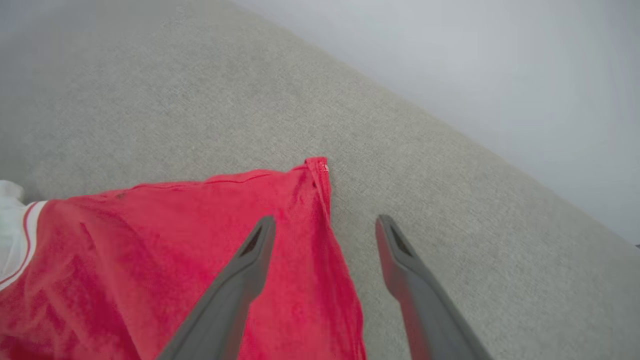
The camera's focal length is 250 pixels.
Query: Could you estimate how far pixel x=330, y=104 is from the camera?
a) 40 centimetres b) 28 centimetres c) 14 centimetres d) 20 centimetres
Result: b
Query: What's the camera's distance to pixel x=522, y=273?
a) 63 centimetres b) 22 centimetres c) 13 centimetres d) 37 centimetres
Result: b
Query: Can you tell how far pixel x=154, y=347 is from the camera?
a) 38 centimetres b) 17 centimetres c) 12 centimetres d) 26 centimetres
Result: b
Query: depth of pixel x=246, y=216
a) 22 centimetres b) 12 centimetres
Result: a
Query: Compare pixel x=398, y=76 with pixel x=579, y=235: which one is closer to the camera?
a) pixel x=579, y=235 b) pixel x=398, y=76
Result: a
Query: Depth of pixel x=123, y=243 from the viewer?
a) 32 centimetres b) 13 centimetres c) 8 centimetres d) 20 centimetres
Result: d
